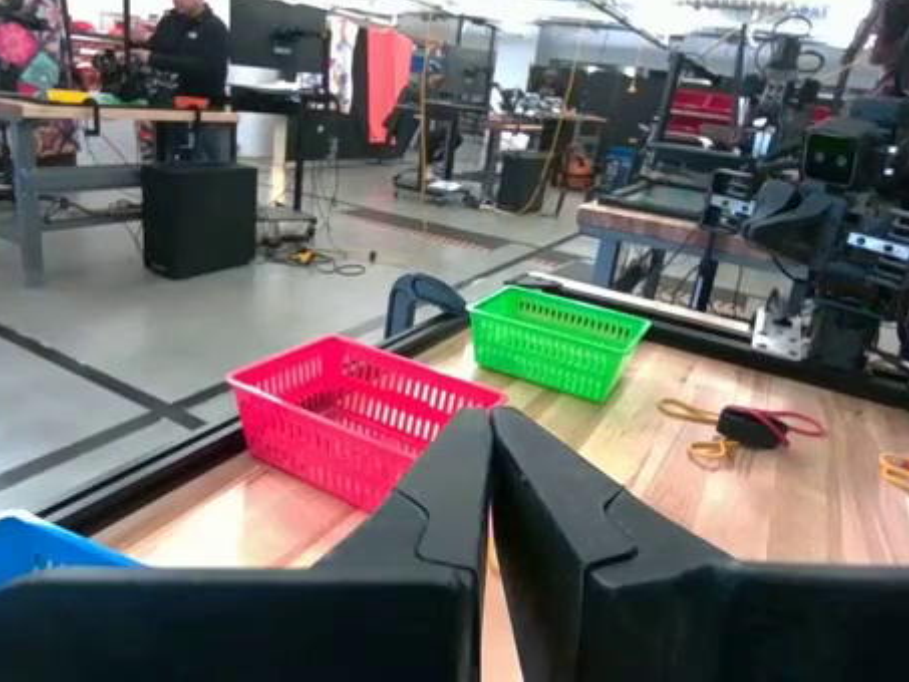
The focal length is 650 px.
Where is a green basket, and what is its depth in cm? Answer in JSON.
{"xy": [556, 342], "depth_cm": 56.9}
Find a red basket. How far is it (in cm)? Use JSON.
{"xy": [378, 398], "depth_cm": 47.7}
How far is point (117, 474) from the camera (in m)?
0.36
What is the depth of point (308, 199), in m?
5.36
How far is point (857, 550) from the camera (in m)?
0.41
